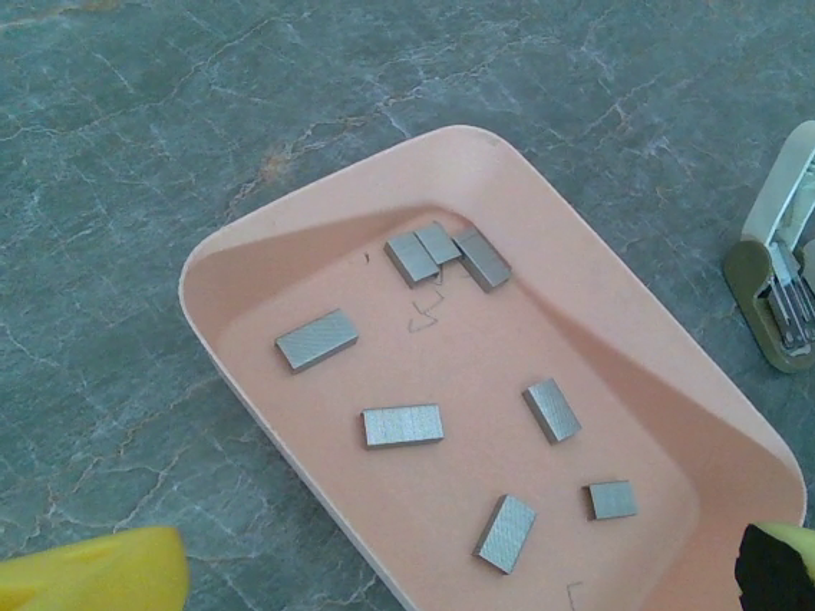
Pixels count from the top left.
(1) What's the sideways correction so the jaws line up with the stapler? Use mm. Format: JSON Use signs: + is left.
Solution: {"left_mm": -185}
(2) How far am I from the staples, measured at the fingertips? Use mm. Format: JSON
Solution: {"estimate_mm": 97}
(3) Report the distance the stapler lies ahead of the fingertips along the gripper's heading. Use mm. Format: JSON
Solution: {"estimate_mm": 220}
